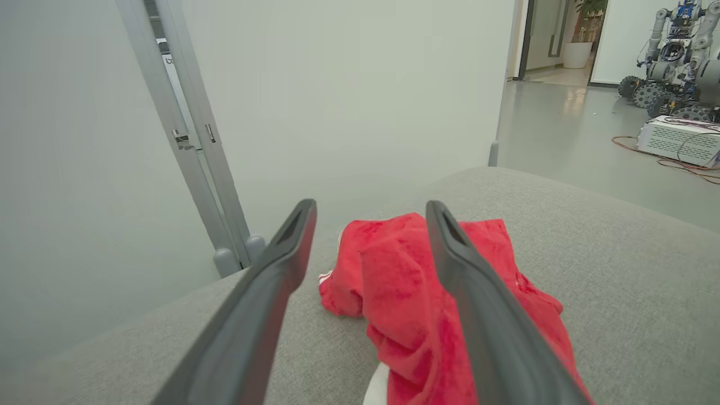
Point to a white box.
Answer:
(675,141)

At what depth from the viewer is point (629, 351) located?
0.722 ft

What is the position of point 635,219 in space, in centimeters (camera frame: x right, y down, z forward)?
(41.0, 3.8, 39.1)

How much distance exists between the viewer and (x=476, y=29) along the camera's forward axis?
30.48 inches

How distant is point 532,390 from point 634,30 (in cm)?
433.1

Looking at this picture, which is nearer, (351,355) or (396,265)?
(396,265)

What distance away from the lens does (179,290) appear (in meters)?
0.570

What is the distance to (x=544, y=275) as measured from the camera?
0.301 meters

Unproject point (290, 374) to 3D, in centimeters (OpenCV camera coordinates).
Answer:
(-5.6, 14.7, 22.0)

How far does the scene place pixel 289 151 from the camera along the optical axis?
59.9cm

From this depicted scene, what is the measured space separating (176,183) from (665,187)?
7.267ft

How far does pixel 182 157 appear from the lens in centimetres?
49.3

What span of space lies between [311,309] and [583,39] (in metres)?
4.955

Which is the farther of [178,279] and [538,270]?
[178,279]

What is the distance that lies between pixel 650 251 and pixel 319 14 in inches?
25.67

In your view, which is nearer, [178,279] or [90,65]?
[90,65]

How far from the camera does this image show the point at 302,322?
264 millimetres

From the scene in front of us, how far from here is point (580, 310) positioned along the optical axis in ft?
0.848

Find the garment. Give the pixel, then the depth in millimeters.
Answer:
(401,282), 144 millimeters
